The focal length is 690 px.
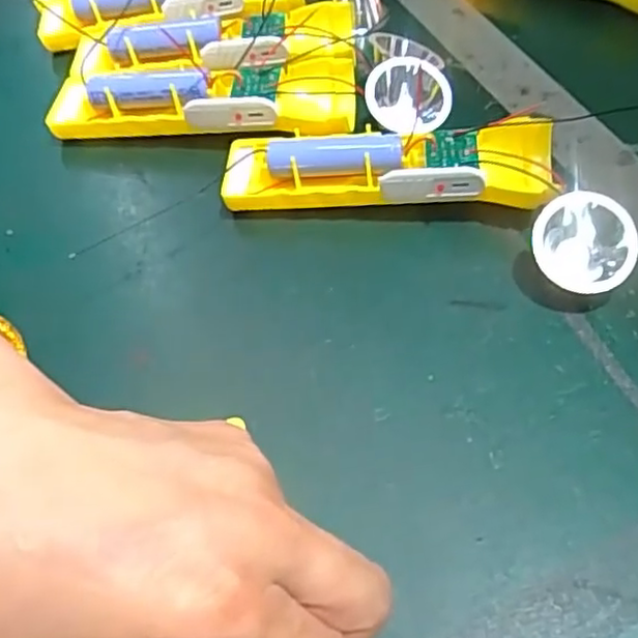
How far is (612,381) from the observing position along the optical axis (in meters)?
0.28

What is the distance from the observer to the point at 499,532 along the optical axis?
251 millimetres

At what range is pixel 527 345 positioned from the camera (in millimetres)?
296

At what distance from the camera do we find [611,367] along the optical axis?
11.26 inches

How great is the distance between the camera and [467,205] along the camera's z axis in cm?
33.6

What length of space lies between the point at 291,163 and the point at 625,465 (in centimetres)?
20.0

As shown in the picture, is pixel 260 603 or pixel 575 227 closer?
pixel 260 603

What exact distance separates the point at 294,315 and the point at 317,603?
6.07 inches

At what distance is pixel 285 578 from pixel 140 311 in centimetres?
19.0

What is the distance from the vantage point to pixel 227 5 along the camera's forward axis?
41.7cm

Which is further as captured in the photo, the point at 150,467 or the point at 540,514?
the point at 540,514

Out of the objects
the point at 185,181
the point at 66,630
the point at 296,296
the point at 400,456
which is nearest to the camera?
the point at 66,630

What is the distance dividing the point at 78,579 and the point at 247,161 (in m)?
0.23

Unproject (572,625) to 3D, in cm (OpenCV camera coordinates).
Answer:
(8.5, 10.3, 23.1)

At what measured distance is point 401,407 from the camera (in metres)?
0.28

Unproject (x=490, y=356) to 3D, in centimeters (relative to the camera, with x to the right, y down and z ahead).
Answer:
(7.4, 1.6, 29.3)

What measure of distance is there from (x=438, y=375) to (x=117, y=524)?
0.534 feet

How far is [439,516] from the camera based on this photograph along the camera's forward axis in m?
0.26

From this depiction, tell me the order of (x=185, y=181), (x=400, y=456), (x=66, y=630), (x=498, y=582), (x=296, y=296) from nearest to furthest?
(x=66, y=630) → (x=498, y=582) → (x=400, y=456) → (x=296, y=296) → (x=185, y=181)

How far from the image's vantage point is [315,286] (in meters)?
0.32

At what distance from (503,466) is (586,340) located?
0.07 meters

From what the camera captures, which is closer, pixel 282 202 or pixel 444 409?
pixel 444 409

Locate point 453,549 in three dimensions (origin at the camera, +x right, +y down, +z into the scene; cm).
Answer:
(4.9, 8.3, 24.9)
